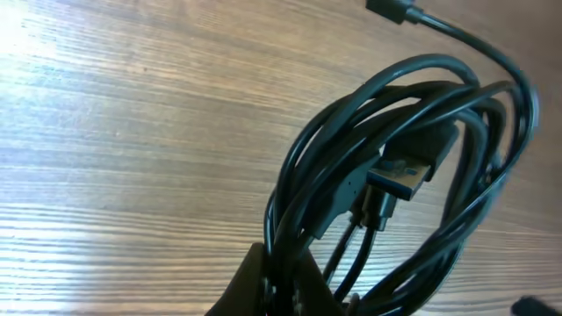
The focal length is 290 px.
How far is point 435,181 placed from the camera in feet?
1.280

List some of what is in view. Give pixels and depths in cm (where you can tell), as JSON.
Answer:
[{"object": "coiled cables", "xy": [413, 104]}, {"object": "blue-tipped plug", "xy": [399, 179], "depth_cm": 12.2}]

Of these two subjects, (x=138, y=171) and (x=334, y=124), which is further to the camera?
(x=138, y=171)

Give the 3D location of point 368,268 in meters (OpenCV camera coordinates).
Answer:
(0.115, 0.145, 0.376)

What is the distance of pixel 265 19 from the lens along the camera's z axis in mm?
281

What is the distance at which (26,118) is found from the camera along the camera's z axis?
0.756 feet

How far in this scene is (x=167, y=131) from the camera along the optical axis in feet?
0.877

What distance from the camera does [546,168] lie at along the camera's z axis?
46.9 cm

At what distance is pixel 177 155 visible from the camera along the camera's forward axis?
0.274 m

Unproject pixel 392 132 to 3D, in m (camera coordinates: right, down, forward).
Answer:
(0.041, -0.010, 0.104)

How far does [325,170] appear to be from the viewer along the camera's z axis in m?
0.095

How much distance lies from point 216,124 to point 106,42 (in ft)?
0.375

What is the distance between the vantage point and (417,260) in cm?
13.5

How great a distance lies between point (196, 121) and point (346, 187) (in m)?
0.208

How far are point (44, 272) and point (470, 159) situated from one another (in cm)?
34.0

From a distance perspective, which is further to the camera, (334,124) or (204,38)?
(204,38)

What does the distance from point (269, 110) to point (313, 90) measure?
0.054 metres

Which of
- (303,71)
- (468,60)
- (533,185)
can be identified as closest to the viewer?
(303,71)
